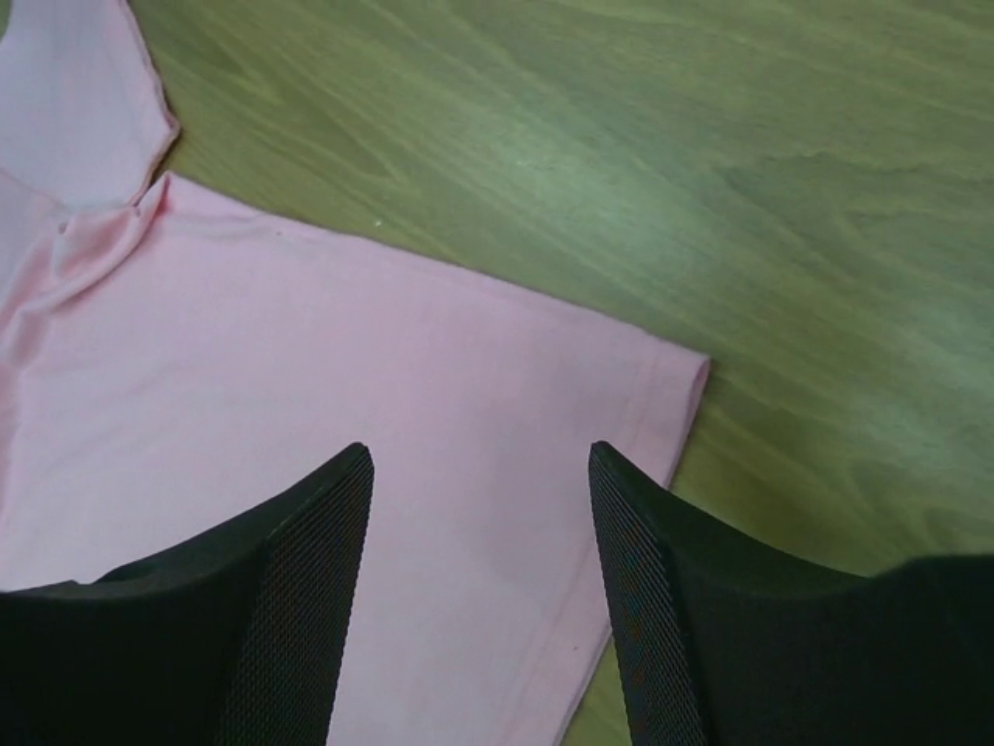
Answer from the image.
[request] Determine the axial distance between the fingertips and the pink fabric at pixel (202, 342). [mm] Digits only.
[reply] 135
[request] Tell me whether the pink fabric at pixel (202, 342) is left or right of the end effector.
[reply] left
